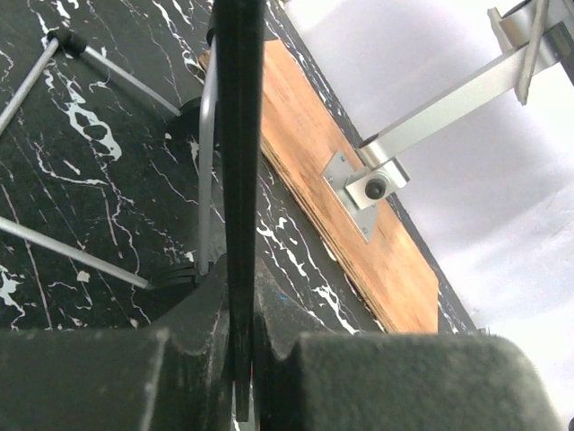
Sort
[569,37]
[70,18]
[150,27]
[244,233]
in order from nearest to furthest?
[244,233]
[70,18]
[150,27]
[569,37]

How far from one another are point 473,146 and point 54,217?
2.243 ft

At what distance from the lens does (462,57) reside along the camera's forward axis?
0.657 m

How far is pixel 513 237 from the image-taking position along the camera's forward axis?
0.732 meters

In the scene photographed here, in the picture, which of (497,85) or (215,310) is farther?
(497,85)

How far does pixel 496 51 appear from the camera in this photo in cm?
64.0

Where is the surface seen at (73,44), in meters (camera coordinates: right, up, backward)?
(-0.144, 0.116, -0.248)

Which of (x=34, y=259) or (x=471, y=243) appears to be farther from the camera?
(x=471, y=243)

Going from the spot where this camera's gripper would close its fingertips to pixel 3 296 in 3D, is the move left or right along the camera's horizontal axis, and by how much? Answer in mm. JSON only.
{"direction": "left", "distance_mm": 104}

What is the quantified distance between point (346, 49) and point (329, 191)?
381 mm

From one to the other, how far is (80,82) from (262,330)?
234 millimetres

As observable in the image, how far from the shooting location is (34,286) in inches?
6.51

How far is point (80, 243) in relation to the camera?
0.631ft

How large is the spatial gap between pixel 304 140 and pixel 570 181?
48.4cm

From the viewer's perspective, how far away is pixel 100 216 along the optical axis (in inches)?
8.24

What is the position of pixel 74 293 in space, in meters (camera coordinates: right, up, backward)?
(-0.104, -0.038, -0.179)

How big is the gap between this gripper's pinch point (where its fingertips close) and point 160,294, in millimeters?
89

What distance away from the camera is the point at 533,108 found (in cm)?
65.0

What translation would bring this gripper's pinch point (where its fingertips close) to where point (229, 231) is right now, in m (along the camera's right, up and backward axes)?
(0.007, 0.016, 0.075)

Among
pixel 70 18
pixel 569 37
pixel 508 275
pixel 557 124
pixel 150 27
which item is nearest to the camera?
pixel 70 18

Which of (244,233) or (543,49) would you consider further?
(543,49)

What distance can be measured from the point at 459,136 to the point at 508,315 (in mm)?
363

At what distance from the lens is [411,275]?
0.551 m

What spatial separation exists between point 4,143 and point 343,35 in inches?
25.34

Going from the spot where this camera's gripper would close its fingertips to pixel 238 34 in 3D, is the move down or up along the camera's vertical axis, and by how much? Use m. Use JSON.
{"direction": "up", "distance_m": 0.042}

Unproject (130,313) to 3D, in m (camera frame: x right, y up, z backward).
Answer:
(-0.084, -0.052, -0.199)

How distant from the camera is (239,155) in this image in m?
0.062
